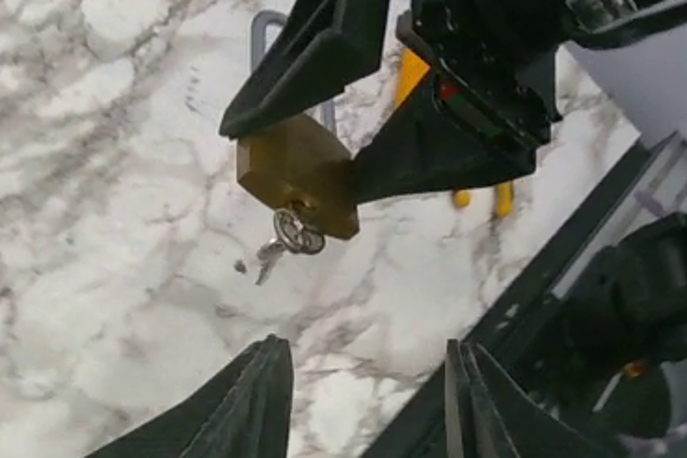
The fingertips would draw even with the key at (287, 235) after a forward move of 10.6 cm.
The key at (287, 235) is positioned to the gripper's left.
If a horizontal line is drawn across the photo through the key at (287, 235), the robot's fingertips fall below it.
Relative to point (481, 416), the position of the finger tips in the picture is higher.
